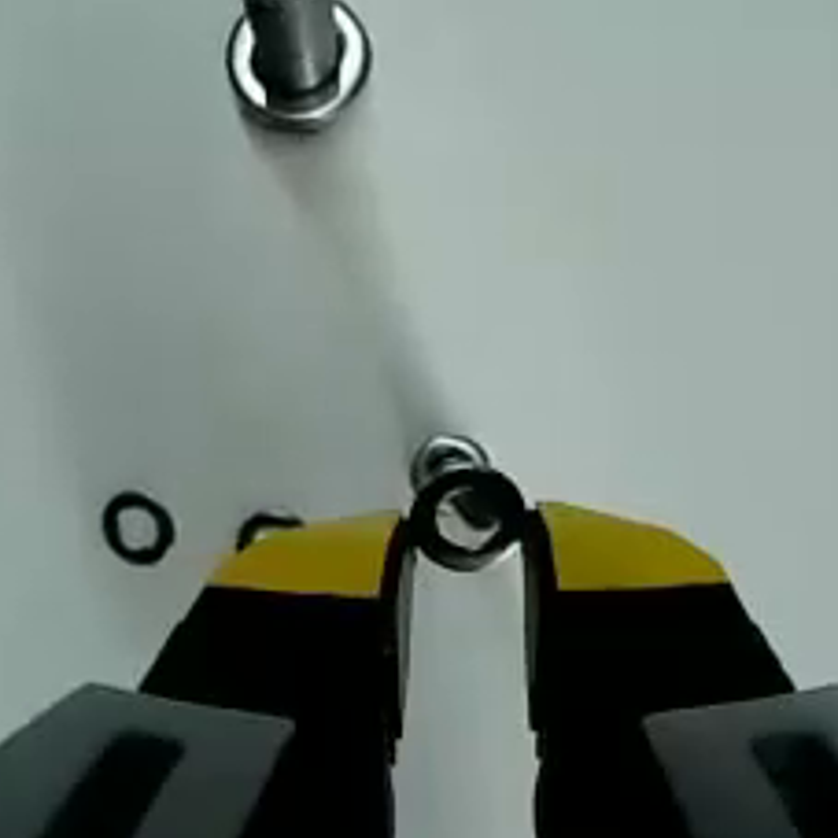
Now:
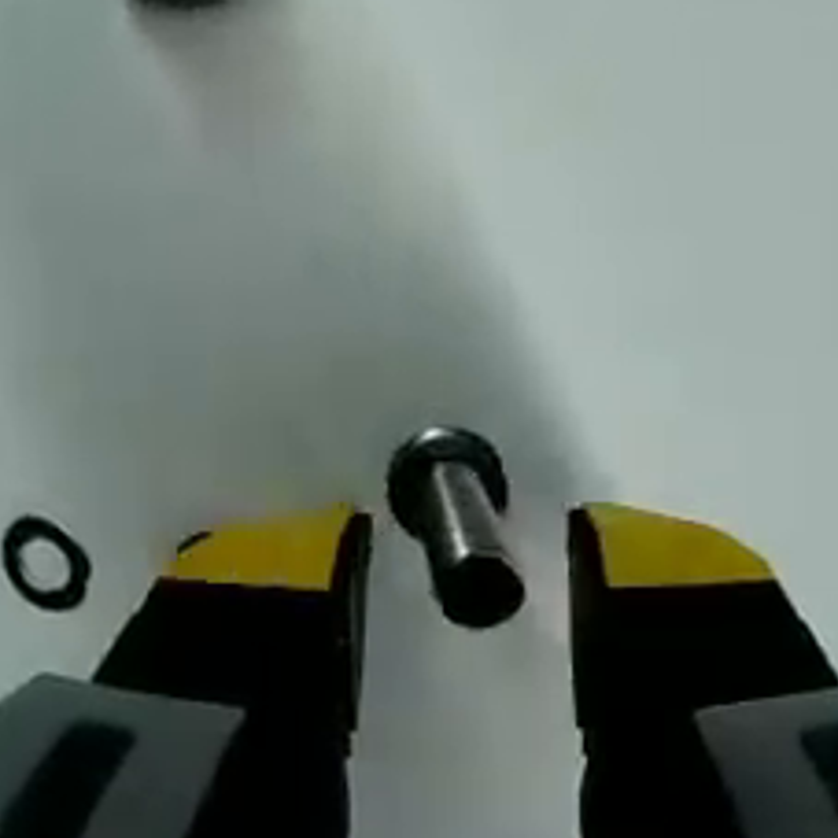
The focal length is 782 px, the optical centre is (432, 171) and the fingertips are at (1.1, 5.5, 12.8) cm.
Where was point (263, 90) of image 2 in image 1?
[345, 209]
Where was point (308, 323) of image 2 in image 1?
[361, 370]
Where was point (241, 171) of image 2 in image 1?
[324, 268]
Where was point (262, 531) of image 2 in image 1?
[315, 535]
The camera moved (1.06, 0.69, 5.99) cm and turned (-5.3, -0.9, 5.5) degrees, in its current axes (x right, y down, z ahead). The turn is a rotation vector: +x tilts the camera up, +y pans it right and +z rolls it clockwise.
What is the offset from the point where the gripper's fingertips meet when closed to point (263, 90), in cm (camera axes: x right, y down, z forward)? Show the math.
Match in image 1: (345, 209)
Lens distortion: small
With the camera's turn undone = (345, 209) rotated by (5.3, 0.9, -5.5) degrees = (358, 144)
Parallax in x = 358 − 263 = 95 px
Pixels from centre = 358 − 432 = -74 px
Depth = (focal length × move right − pixels from centre × move ahead) / parallax = (782 × 1.06 − (-74) × 5.99) / 95 = (828.92 − (-443.26)) / 95 = 1272.18 / 95 = 13.4 cm
Right of the camera = (x − centre x) × depth / focal length = (263 − 432) × 13.4 / 782 = -2.9 cm
Down from the camera = (y − centre y) × depth / focal length = (90 − 171) × 13.4 / 782 = -1.4 cm
Offset = (right, down, depth) − fingertips = (-2.9, -1.4, 13.4) − (1.1, 5.5, 12.8) = (-4.0, -6.9, 0.6) cm
Is that point where the fingertips would close? no
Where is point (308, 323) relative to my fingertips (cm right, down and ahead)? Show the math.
Match in image 1: (361, 370)
Lens distortion: small
With the camera's turn undone = (361, 370) rotated by (5.3, 0.9, -5.5) degrees = (390, 300)
Parallax in x = 390 − 308 = 82 px
Pixels from centre = 390 − 432 = -42 px
Depth = (focal length × move right − pixels from centre × move ahead) / parallax = (782 × 1.06 − (-42) × 5.99) / 82 = (828.92 − (-251.58)) / 82 = 1080.5 / 82 = 13.2 cm
Right of the camera = (x − centre x) × depth / focal length = (308 − 432) × 13.2 / 782 = -2.1 cm
Down from the camera = (y − centre y) × depth / focal length = (323 − 171) × 13.2 / 782 = 2.6 cm
Offset = (right, down, depth) − fingertips = (-2.1, 2.6, 13.2) − (1.1, 5.5, 12.8) = (-3.2, -2.9, 0.4) cm
Is that point where the fingertips would close? no
